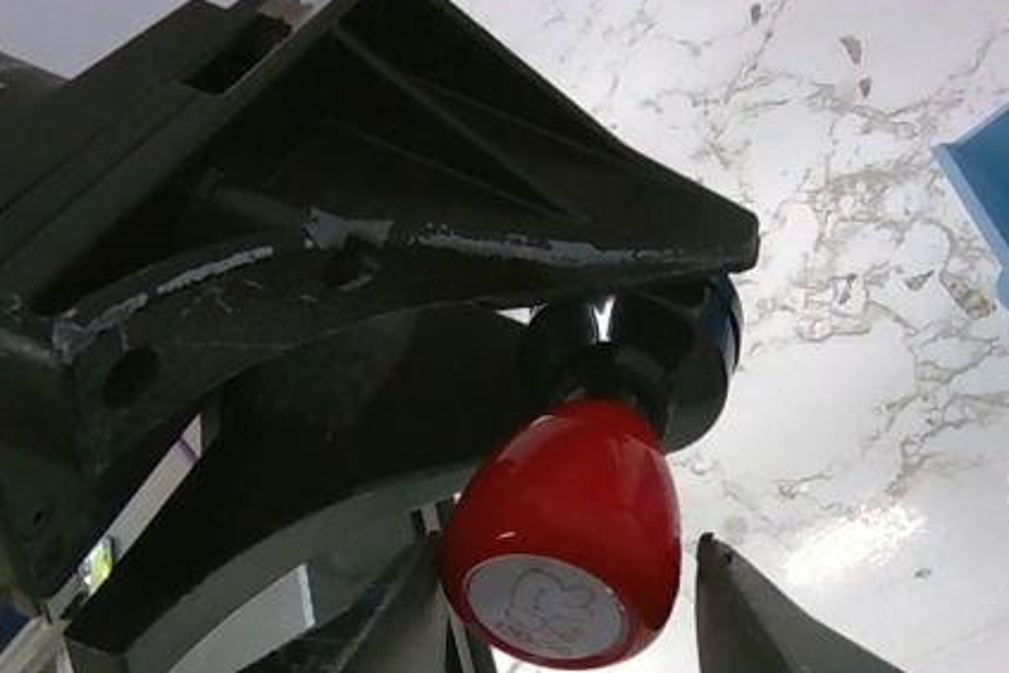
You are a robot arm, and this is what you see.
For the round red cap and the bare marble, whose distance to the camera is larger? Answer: The bare marble is farther.
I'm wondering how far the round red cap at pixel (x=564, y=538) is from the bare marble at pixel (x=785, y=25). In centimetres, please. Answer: Roughly 37.4 cm.
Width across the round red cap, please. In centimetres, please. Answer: Close to 3.4 cm.
